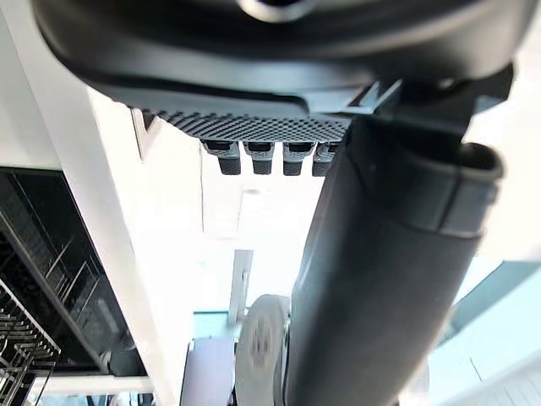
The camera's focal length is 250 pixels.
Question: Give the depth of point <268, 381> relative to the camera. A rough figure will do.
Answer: 13 cm

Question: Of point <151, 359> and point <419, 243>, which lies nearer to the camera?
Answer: point <419, 243>

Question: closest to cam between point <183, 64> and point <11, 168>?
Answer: point <183, 64>

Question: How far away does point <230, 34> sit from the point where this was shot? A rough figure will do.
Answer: 4 cm

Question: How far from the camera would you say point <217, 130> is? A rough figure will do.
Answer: 9 cm

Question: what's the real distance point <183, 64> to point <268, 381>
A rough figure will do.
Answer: 15 cm

